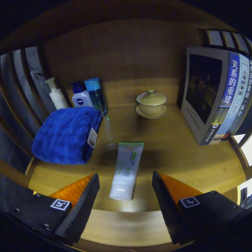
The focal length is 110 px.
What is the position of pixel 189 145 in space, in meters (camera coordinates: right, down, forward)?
(0.158, 0.054, 0.251)

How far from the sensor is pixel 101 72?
0.333m

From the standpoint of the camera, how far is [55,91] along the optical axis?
320 millimetres

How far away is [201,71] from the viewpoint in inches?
7.53

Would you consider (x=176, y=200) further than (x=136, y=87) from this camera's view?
No

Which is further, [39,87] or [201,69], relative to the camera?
[39,87]

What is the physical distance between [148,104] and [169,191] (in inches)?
10.61

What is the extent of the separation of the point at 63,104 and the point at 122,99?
0.215 m

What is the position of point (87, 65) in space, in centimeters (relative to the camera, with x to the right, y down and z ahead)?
(-12.4, -23.0, 31.3)

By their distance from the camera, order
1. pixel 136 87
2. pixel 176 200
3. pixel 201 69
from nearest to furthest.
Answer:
1. pixel 176 200
2. pixel 201 69
3. pixel 136 87

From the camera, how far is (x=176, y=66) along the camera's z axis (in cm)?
30.4

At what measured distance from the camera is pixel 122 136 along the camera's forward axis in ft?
1.003

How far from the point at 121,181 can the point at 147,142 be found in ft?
0.426

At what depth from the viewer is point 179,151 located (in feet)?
0.794

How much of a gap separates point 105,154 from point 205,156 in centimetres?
24.0

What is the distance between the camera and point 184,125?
12.13 inches

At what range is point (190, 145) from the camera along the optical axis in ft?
0.818

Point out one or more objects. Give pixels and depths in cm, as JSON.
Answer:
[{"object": "blue cap", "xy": [78, 87], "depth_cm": 31.7}, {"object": "folded blue towel", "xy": [66, 134], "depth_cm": 24.6}, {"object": "wooden countertop", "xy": [178, 154], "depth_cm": 23.7}, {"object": "blue bottle", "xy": [95, 93], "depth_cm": 32.1}, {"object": "saucer", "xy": [151, 117], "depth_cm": 34.4}, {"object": "white pump bottle", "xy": [56, 94], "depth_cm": 32.6}]
